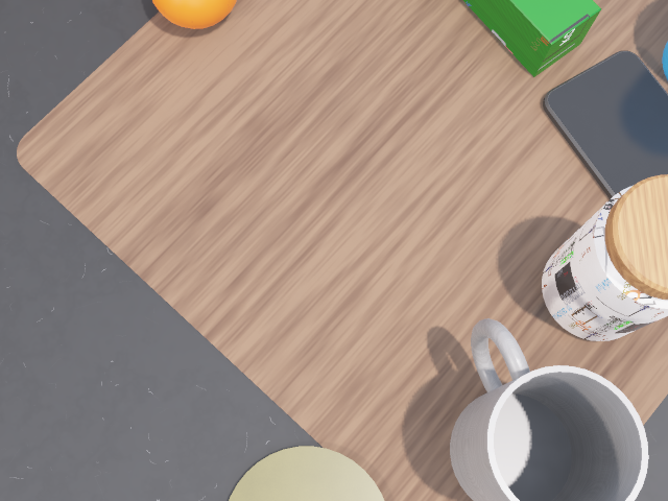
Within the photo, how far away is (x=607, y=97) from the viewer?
21.11 inches

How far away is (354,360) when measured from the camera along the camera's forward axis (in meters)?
0.492

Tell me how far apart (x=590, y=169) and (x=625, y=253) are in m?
0.156

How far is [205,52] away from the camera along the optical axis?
0.550 metres

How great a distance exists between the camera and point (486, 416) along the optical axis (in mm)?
385

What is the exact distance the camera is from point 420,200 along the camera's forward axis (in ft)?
1.714

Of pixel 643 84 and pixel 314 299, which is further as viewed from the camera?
pixel 643 84

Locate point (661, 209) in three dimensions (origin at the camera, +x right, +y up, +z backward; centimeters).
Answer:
(16.1, 2.0, -39.0)

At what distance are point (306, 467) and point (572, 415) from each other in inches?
6.25

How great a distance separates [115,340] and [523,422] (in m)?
0.259

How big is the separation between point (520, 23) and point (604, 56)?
7.6 centimetres

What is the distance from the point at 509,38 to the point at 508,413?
254 mm

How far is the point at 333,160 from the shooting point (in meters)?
0.529

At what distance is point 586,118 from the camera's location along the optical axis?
532 mm

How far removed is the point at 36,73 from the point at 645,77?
42.2 cm

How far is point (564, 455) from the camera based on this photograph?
1.558 ft

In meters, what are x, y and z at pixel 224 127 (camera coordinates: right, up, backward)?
(-0.075, 0.084, -0.535)

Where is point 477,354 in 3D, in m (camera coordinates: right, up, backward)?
(0.083, -0.060, -0.458)

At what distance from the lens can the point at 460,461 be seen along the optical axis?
44.4 centimetres
